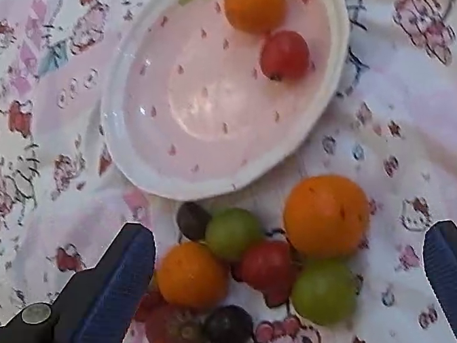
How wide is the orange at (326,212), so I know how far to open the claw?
Approx. 42 millimetres.
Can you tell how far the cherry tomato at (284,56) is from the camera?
Approx. 259 millimetres.
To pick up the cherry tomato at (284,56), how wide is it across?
Approx. 31 millimetres.
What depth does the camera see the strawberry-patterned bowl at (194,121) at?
Approx. 298 millimetres.
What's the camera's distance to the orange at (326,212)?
Approx. 191 millimetres.
